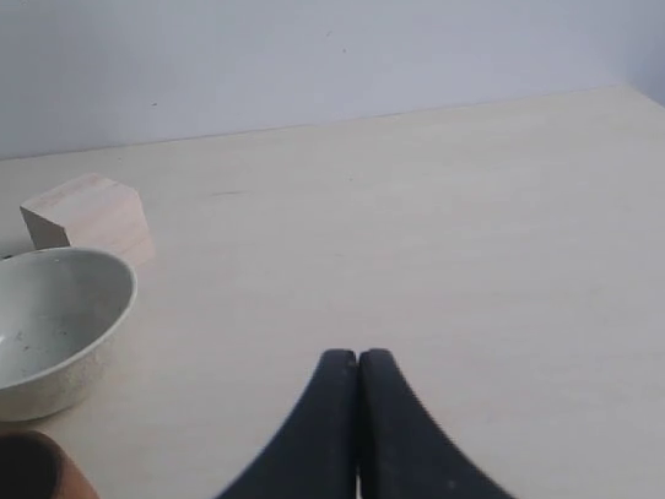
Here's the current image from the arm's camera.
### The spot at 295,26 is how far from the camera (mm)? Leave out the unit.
614

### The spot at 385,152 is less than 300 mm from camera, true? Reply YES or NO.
NO

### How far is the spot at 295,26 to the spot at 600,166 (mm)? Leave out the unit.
329

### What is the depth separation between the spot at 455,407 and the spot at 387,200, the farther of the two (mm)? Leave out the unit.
194

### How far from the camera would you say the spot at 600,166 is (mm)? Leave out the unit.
546

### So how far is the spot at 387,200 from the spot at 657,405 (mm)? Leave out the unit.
271

